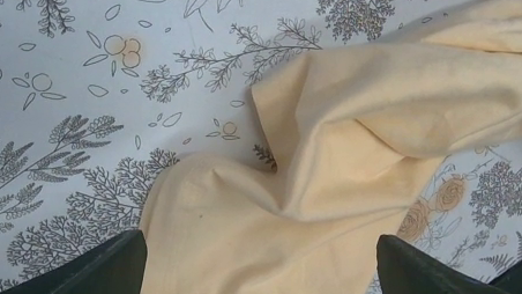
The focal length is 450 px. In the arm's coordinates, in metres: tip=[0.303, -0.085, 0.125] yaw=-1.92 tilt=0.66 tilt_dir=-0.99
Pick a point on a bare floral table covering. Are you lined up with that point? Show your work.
Bare floral table covering: at (86, 45)
Where the gripper would land if lowered straight down: (185, 165)
Offset right in the image ≈ -0.039 m
Offset up in the image ≈ 0.057 m
Image right, in the arm's axes = (cos(yaw), sin(yaw)) = (cos(-1.92), sin(-1.92)) = (-0.342, -0.940)
Image up, in the arm's axes = (-sin(yaw), cos(yaw)) = (0.940, -0.342)
Move = offset right * image right + offset up * image up = -0.039 * (-0.342, -0.940) + 0.057 * (0.940, -0.342) = (0.067, 0.017) m
Target = tip + move = (0.303, -0.085) + (0.067, 0.017) = (0.370, -0.068) m
Length of the move = sqrt(0.067^2 + 0.017^2) = 0.069 m
Lined up (within 0.02 m)? 0.069 >= 0.02, so no
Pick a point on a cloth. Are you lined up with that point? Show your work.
Cloth: at (261, 262)
Where the gripper would land if lowered straight down: (185, 165)
Offset right in the image ≈ 0.041 m
Offset up in the image ≈ -0.064 m
Image right, in the arm's axes = (cos(yaw), sin(yaw)) = (cos(-1.92), sin(-1.92)) = (-0.342, -0.940)
Image up, in the arm's axes = (-sin(yaw), cos(yaw)) = (0.940, -0.342)
Move = offset right * image right + offset up * image up = 0.041 * (-0.342, -0.940) + (-0.064) * (0.940, -0.342) = (-0.074, -0.017) m
Target = tip + move = (0.303, -0.085) + (-0.074, -0.017) = (0.229, -0.102) m
Length of the move = sqrt((-0.074)^2 + (-0.017)^2) = 0.076 m
Lined up (within 0.02 m)? 0.076 >= 0.02, so no
